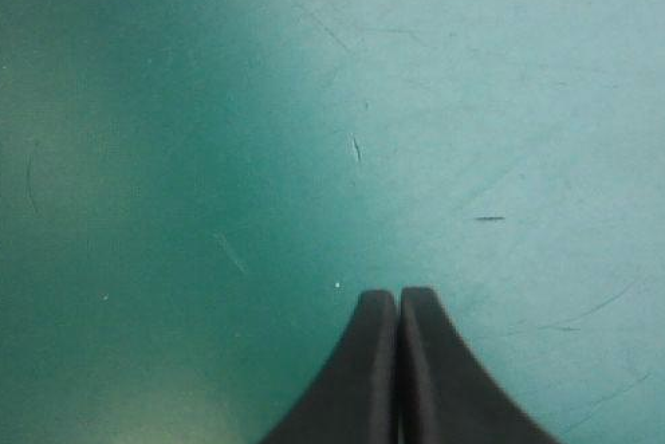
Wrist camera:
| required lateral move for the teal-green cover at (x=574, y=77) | right |
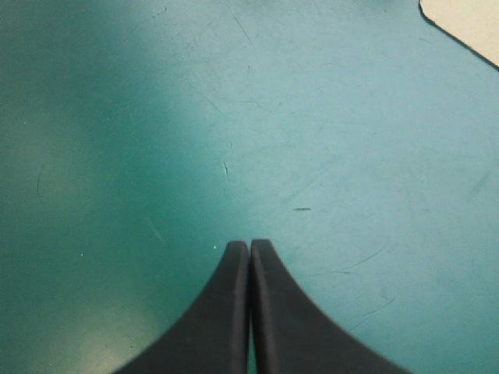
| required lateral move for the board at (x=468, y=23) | right |
